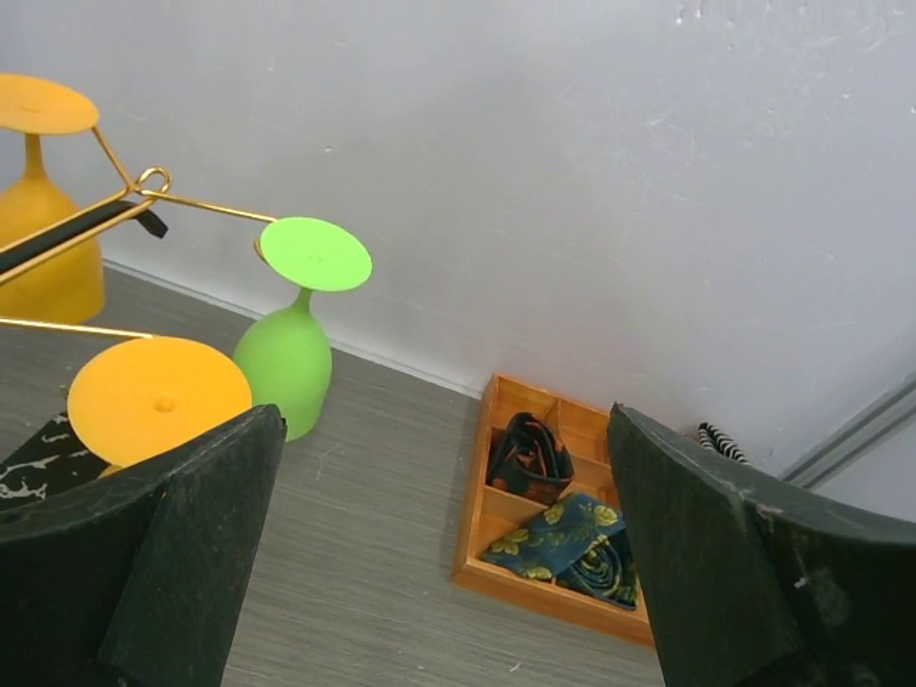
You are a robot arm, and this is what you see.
Prompt: Along the approach axis, how far is the stem @ column 33, row 142 ahead of the jaws, in inches? A rough figure will do.
Response: 10 inches

Prompt: Gripper needs to go left or right to reach the stem @ column 33, row 142?
Response: Left

